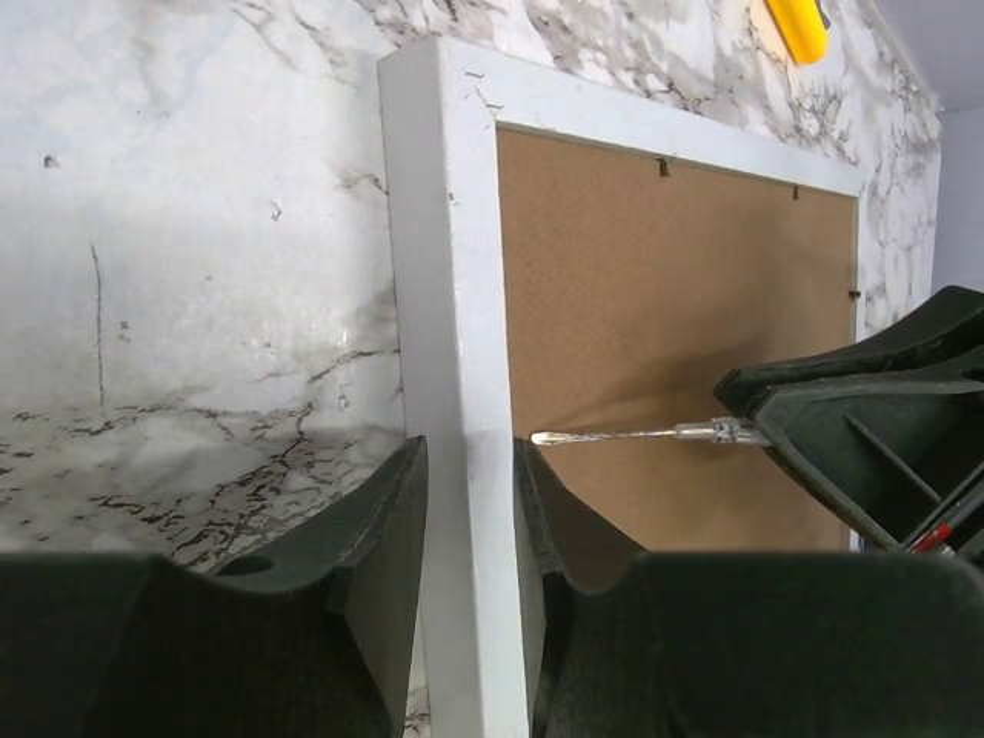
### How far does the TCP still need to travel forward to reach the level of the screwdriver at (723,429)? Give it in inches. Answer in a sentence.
Looking down the gripper's axis, the fingertips are behind the screwdriver at (723,429) by 1.4 inches.

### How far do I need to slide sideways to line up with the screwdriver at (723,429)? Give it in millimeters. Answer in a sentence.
In the left-right direction, the screwdriver at (723,429) is displaced from the claw by 83 millimeters to the right.

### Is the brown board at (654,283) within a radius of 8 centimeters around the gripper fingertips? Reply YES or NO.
NO

